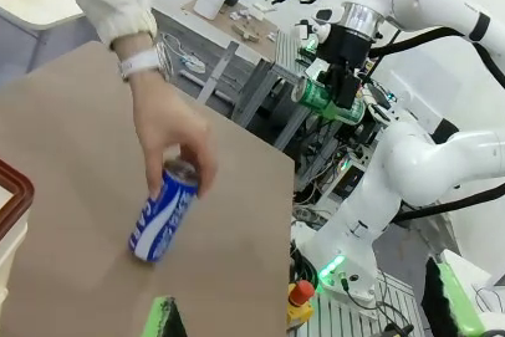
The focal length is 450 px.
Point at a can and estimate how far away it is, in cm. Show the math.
Position in the image: (163, 214)
Edges: (147, 203), (182, 219)
Span in the image = sqrt((182 - 147)**2 + (219 - 203)**2) = 38 px
True span ~ 4.7 cm
Distance = focal length * true span / span in the image = 450 * 4.7 / 38 = 55.7 cm
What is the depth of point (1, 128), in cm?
60.3
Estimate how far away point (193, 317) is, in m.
0.558
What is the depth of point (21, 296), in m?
0.426
